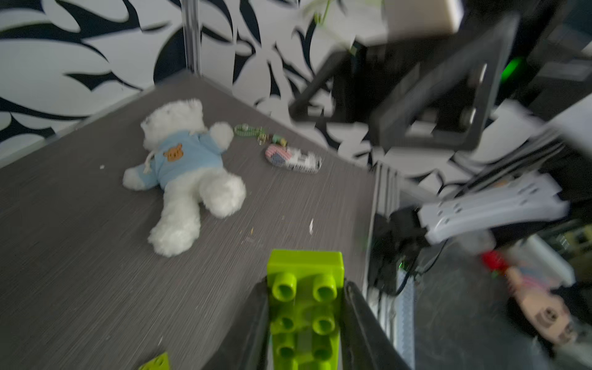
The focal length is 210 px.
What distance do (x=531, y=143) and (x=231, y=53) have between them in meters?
0.962

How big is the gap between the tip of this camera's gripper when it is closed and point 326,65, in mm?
161

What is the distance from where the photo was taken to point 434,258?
60.0 centimetres

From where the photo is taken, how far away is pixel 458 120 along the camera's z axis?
0.123m

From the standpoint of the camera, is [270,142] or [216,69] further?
[216,69]

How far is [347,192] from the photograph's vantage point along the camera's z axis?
63.8 centimetres

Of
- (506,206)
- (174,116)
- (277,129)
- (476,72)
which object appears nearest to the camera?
(476,72)

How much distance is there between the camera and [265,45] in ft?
2.166

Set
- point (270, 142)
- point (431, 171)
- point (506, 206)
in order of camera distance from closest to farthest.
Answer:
1. point (506, 206)
2. point (270, 142)
3. point (431, 171)

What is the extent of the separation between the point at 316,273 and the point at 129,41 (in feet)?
2.386

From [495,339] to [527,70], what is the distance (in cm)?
64.8

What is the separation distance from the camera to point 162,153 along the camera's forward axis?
0.397 meters

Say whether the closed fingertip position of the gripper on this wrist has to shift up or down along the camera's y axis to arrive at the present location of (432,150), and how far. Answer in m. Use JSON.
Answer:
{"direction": "up", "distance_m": 0.066}

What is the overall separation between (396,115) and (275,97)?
713 millimetres

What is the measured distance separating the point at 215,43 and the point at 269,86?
0.726 ft

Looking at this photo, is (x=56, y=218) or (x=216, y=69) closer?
(x=56, y=218)

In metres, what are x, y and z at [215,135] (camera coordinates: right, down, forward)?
(-0.172, -0.081, 0.413)

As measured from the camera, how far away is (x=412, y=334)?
0.450m

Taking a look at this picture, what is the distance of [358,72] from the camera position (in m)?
0.191

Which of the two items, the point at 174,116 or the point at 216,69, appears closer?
the point at 174,116

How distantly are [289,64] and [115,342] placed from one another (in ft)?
2.345

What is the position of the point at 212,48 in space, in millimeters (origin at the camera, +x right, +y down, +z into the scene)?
(-313, -425, 724)

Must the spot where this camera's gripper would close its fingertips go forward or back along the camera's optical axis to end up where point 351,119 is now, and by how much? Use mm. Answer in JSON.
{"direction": "forward", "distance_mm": 103}

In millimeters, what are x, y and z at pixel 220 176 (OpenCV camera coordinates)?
(-139, -3, 357)

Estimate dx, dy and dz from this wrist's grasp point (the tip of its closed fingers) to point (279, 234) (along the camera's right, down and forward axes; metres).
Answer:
(-0.050, 0.071, 0.385)

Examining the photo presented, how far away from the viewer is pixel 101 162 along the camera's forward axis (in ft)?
1.430

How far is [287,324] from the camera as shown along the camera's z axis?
90mm
